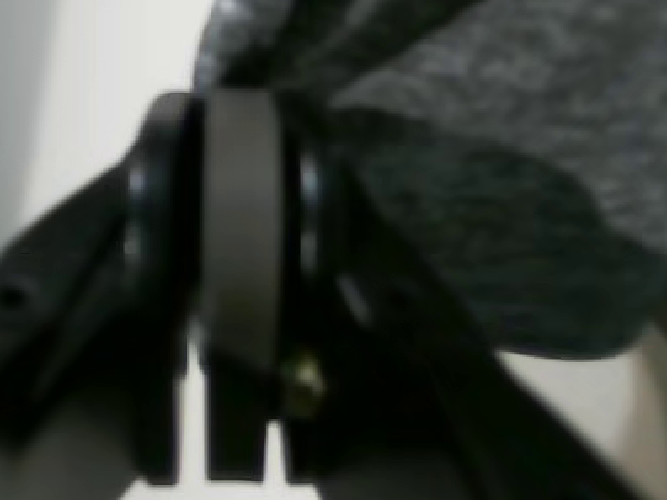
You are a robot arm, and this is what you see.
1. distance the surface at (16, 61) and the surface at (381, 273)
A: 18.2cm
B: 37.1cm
B
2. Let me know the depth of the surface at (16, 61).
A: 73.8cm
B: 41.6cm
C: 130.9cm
B
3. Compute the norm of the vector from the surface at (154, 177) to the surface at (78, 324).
1.7cm
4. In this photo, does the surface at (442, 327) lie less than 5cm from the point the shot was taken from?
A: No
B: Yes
A
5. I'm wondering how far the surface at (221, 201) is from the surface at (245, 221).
0.3cm
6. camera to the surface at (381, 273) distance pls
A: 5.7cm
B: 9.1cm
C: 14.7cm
B
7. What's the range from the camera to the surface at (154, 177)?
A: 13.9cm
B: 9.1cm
B
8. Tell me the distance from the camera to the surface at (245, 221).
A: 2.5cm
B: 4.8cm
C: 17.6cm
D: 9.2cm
D
